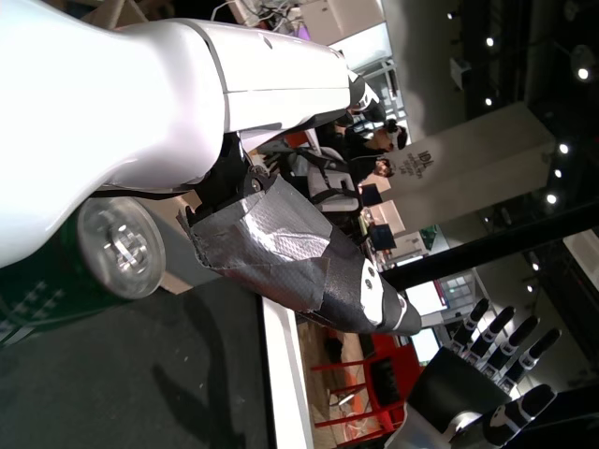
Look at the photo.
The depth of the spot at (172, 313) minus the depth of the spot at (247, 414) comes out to -65 millimetres.
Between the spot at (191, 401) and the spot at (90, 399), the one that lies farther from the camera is the spot at (191, 401).
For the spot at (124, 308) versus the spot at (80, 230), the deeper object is the spot at (124, 308).
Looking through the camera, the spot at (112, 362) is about 301 millimetres away.
